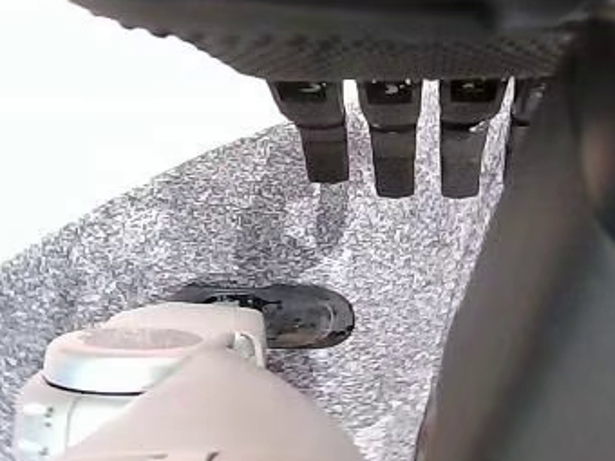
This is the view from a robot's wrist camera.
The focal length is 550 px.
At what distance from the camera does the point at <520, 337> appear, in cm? 6.1 cm
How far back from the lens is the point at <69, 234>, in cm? 59.4 cm
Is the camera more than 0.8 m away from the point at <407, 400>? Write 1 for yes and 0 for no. 0
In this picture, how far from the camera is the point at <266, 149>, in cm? 60.7 cm
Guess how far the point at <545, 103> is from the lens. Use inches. 2.4 in
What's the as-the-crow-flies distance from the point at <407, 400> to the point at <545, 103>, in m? 0.590 m
